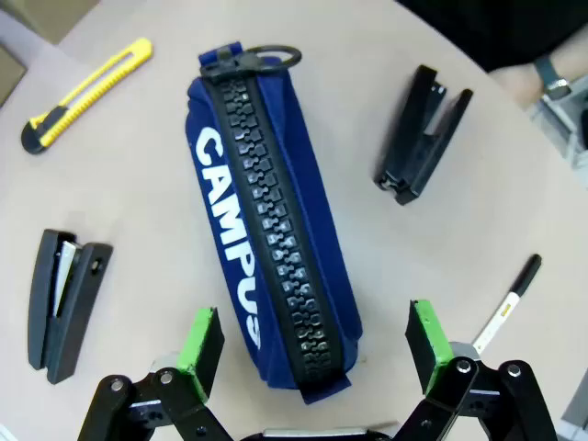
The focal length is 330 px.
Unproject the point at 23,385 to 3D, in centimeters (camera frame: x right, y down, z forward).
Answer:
(-24.8, 14.5, 20.9)

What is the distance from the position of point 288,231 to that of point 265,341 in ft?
0.215

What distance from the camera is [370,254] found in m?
0.253

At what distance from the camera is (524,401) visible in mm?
70

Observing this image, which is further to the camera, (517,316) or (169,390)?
(517,316)

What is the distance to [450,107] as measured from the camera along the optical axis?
0.905 ft

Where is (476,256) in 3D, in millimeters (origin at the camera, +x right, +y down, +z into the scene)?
(160, 26, 264)

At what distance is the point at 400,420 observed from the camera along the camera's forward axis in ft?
0.797

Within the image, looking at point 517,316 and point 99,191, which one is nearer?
point 99,191

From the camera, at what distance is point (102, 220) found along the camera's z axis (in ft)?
0.764

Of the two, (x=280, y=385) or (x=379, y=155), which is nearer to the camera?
(x=280, y=385)

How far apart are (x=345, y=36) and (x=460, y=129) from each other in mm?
136

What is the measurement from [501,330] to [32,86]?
0.505 meters

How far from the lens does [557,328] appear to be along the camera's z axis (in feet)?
0.891

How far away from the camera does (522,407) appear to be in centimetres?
6.8

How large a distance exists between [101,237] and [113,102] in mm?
114

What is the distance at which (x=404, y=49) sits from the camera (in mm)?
277
